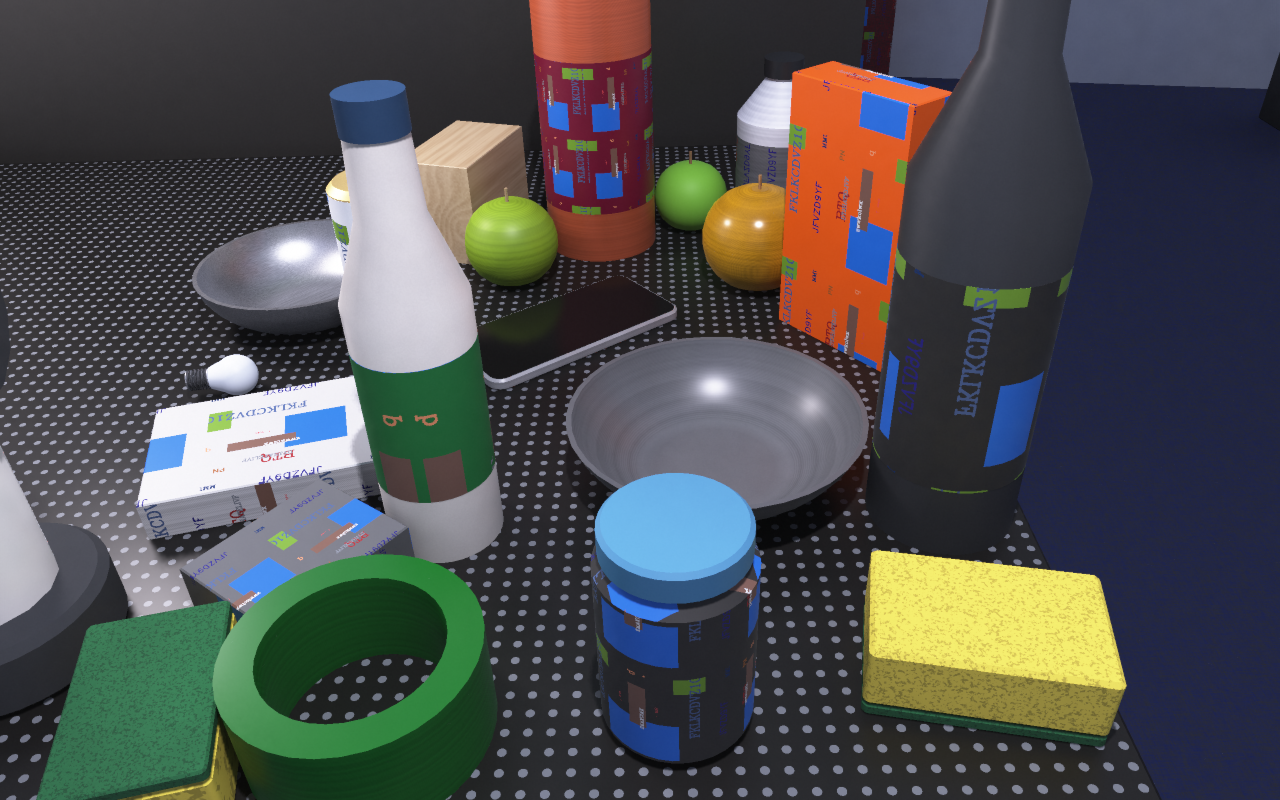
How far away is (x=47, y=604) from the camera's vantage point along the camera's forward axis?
436 mm

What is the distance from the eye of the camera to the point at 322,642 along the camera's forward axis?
433 millimetres

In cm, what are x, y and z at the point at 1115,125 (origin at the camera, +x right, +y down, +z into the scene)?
(144.7, -83.6, 299.2)

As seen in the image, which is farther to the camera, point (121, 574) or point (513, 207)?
point (513, 207)

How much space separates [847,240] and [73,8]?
0.800 metres

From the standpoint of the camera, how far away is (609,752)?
15.94 inches

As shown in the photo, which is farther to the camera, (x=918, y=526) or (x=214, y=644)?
(x=918, y=526)

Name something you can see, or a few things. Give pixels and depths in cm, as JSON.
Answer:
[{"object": "sponge", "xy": [989, 648], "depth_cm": 39.6}, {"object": "phone", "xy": [568, 329], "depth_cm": 67.9}]

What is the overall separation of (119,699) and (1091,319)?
2.015 m

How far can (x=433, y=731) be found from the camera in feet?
1.204

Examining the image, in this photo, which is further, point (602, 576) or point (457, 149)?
point (457, 149)

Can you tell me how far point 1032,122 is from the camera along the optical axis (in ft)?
1.263

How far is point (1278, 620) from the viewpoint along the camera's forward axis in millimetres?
1339

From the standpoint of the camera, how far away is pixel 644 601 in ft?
1.153

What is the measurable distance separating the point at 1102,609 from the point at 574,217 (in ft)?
1.608

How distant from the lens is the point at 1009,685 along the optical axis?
390 mm

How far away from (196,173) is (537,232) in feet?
1.505

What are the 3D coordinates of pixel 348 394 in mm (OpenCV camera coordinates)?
(-175, -3, 591)
